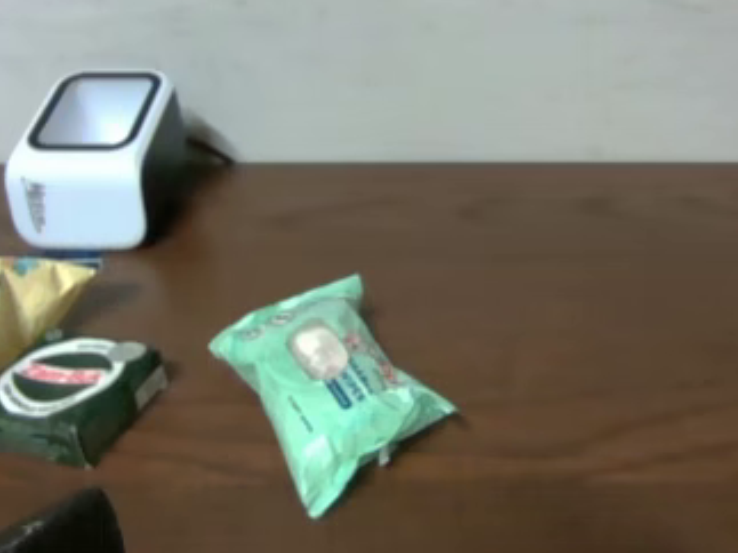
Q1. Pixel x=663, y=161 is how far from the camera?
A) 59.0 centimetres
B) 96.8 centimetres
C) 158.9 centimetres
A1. A) 59.0 centimetres

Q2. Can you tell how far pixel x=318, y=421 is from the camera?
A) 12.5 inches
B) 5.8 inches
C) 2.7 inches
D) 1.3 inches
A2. A) 12.5 inches

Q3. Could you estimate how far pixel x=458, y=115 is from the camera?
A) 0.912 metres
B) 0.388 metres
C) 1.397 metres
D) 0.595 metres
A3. D) 0.595 metres

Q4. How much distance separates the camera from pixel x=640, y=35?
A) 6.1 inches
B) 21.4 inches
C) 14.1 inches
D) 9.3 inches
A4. B) 21.4 inches

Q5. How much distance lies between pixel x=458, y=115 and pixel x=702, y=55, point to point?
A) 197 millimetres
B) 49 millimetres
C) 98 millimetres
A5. A) 197 millimetres

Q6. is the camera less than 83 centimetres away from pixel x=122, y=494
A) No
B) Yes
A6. B) Yes

